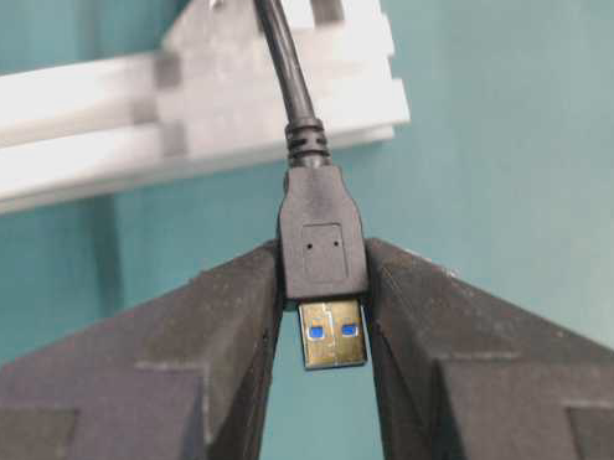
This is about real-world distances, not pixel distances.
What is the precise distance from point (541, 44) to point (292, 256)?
0.510 feet

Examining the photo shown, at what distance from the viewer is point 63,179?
0.199 metres

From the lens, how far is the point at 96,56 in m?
0.231

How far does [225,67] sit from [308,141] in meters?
0.076

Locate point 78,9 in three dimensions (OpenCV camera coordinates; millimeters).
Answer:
(-67, -65, 232)

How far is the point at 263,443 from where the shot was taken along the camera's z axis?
229 millimetres

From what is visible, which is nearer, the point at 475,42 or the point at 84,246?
the point at 84,246

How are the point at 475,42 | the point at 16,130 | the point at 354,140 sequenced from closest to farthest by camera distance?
the point at 16,130
the point at 354,140
the point at 475,42

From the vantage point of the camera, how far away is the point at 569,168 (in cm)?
24.8

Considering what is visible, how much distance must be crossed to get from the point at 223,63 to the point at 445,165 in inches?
3.06

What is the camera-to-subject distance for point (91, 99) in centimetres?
20.1

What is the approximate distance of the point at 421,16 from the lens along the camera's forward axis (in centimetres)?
24.6

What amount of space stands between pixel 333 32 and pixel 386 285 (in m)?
0.113

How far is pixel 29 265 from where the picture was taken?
22.4 cm

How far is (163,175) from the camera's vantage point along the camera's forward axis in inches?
8.63

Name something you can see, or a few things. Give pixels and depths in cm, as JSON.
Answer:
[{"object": "plug", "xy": [324, 244], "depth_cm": 13.2}]

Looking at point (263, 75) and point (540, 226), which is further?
point (540, 226)

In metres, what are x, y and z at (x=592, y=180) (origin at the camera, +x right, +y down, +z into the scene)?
(0.090, -0.016, 0.249)
